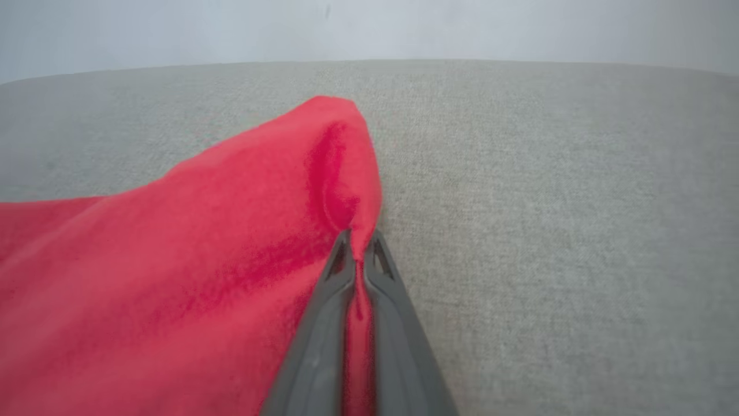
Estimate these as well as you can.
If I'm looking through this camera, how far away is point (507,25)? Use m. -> 0.374 metres
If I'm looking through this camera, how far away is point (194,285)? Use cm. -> 11.3 centimetres
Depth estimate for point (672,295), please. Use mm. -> 106 millimetres
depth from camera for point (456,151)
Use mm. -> 164 millimetres
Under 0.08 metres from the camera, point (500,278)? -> no
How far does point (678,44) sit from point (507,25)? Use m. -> 0.228 metres
